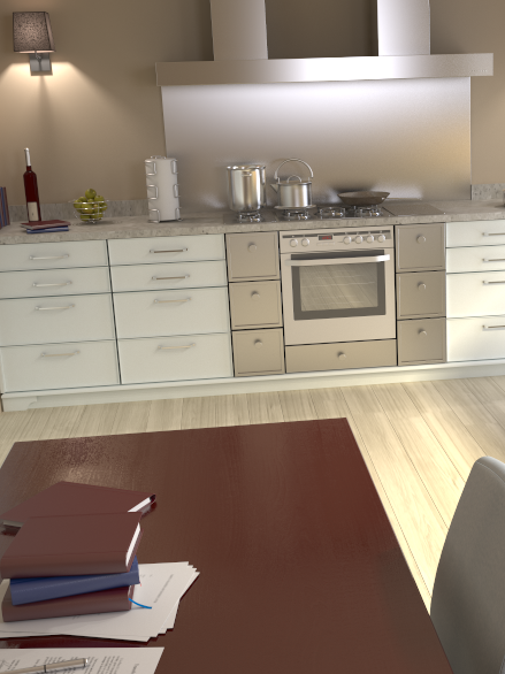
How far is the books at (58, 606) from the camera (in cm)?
156.3
